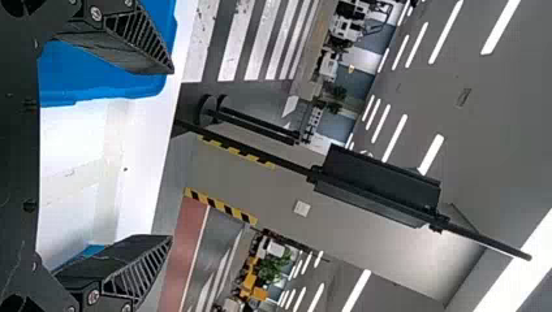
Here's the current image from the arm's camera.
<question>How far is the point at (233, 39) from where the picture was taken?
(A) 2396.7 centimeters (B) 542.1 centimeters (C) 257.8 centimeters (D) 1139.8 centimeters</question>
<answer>C</answer>
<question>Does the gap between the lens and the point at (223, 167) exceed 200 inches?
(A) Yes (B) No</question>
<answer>B</answer>
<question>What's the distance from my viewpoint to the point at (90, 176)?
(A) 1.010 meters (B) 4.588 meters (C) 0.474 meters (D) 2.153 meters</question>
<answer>C</answer>
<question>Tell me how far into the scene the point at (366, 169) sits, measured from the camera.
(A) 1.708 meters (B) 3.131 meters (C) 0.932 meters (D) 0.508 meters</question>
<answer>A</answer>
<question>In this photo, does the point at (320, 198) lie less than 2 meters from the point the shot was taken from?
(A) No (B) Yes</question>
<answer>A</answer>
